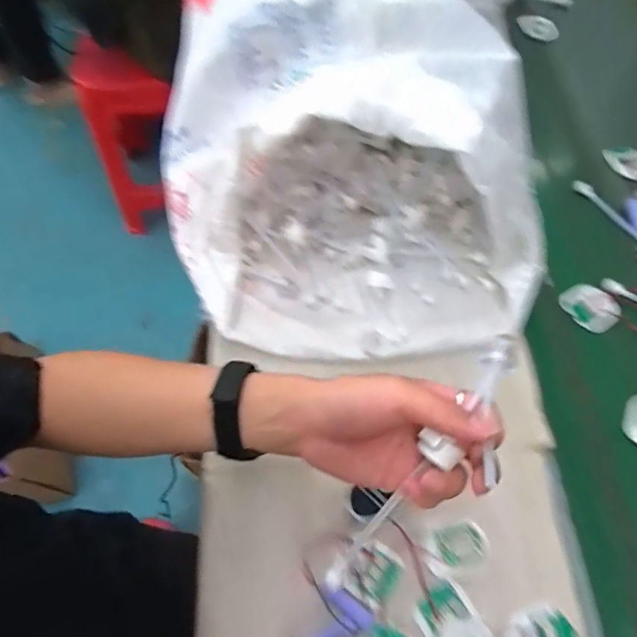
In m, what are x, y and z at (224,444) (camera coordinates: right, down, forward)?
(-0.068, 0.092, 0.347)

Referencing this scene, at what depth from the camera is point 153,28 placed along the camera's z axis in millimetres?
1195

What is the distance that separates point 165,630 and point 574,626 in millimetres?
368

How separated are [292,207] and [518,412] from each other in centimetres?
35.2

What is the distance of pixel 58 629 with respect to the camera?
1.416 ft

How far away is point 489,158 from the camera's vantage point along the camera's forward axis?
400 mm

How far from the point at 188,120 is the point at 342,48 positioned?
19.2 cm

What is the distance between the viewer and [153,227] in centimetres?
174.0

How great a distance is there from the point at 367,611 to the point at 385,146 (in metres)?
0.488

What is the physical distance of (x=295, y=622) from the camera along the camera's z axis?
398mm

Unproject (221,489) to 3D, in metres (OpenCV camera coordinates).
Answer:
(-0.093, 0.164, 0.456)

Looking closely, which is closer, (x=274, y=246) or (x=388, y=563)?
(x=388, y=563)

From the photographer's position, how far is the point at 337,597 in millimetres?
402

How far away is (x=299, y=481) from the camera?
0.451m

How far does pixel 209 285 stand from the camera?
1.669 feet

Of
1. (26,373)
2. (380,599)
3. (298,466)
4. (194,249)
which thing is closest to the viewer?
(26,373)

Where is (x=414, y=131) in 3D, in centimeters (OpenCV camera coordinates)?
(7.7, -15.0, 37.8)

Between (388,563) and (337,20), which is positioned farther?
(337,20)

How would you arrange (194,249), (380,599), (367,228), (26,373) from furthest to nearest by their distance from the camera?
(367,228), (194,249), (380,599), (26,373)

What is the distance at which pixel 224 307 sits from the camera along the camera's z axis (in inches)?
19.80

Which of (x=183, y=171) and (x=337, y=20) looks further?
(x=183, y=171)

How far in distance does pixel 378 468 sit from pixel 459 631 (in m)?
0.186

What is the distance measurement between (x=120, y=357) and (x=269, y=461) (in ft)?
0.560
